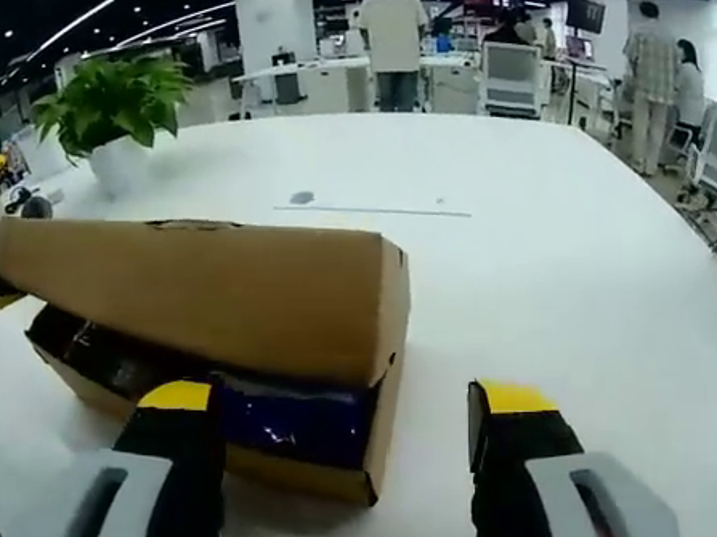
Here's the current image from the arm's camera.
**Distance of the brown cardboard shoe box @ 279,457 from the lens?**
13 centimetres

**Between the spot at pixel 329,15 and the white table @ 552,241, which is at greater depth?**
The spot at pixel 329,15

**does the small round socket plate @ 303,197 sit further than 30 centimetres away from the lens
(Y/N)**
Y

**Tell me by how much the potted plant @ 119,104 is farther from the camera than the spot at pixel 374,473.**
34 centimetres

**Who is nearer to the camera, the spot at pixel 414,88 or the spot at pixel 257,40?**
The spot at pixel 414,88

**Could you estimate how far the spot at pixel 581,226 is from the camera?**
41 centimetres

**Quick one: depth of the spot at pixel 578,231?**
40 centimetres

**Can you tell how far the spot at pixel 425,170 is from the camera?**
58 centimetres

